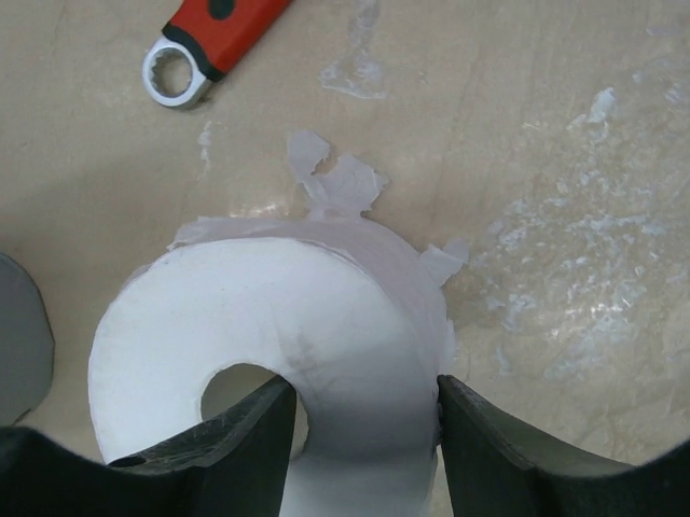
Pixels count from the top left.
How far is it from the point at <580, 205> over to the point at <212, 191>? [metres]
0.179 metres
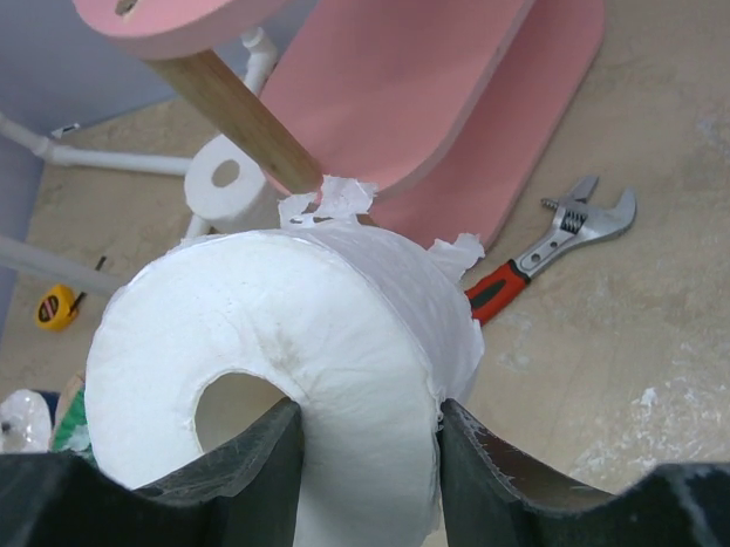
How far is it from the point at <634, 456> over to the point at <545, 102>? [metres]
0.341 metres
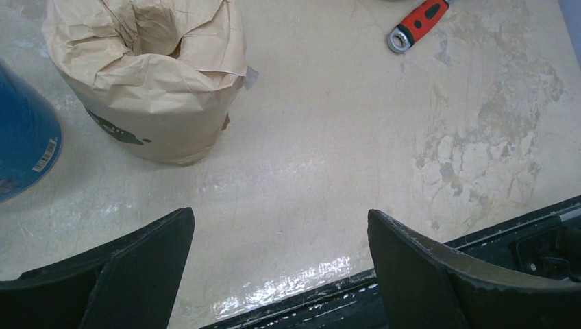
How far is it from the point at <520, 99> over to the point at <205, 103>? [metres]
0.522 metres
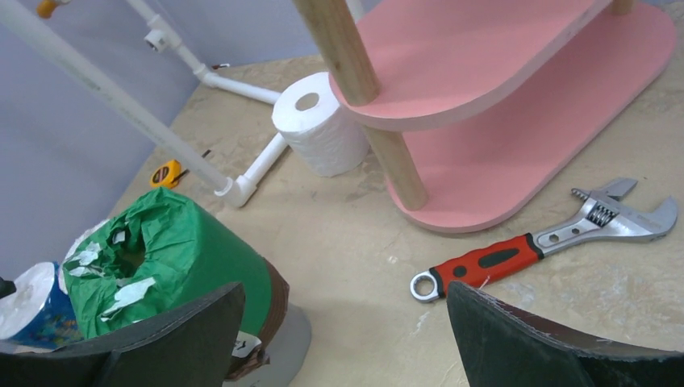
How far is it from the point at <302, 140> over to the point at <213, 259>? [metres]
0.251 metres
